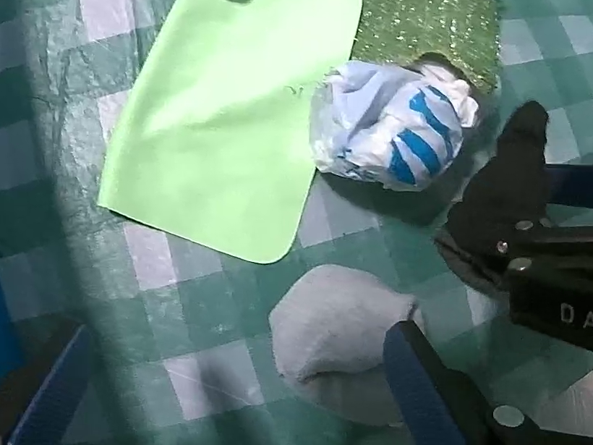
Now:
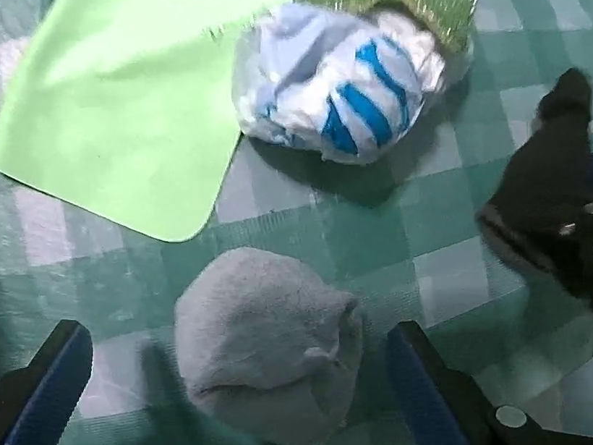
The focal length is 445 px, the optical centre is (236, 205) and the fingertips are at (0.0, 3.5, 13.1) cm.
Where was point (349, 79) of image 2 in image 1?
[406, 125]
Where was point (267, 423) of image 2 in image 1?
[356, 402]
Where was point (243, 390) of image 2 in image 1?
[337, 375]
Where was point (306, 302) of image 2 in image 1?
[377, 305]
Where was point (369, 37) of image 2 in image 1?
[418, 87]
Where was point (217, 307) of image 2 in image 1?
[311, 311]
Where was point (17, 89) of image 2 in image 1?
[121, 139]
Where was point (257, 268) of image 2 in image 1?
[339, 278]
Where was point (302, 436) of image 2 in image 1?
[383, 418]
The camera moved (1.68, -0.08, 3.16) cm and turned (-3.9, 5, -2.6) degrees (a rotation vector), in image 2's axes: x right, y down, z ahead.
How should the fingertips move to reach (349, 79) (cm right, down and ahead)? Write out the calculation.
In image 1: (406, 125)
Lens distortion: noticeable, but triangulation still works here
Without the rotation = (406, 125) rotated by (3.9, -5, 2.6) degrees = (369, 103)
Parallax in y = 103 − 79 = 24 px
Pixels from centre = 103 − 205 = -102 px
Depth = (focal length × move down − pixels from centre × move ahead) / parallax = (445 × (-0.08) − (-102) × 3.16) / 24 = (-35.6 − (-322.32)) / 24 = 286.72 / 24 = 11.9 cm
Right of the camera ≈ 3.2 cm
Down from the camera ≈ -3.6 cm
From the fingertips = (right, down, depth) − fingertips = (3.2, -3.6, 11.9) − (0.0, 3.5, 13.1) = (3.2, -7.1, -1.2) cm
Is that point where the fingertips would close? no
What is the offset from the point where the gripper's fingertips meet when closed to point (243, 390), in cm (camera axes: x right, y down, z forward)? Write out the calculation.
In image 1: (337, 375)
Lens distortion: too large to triangulate
Depth ≈ 11.1 cm
Right of the camera ≈ 0.2 cm
Down from the camera ≈ 4.9 cm
From the fingertips = (right, down, depth) − fingertips = (0.2, 4.9, 11.1) − (0.0, 3.5, 13.1) = (0.2, 1.4, -2.0) cm
Is that point where the fingertips would close? yes
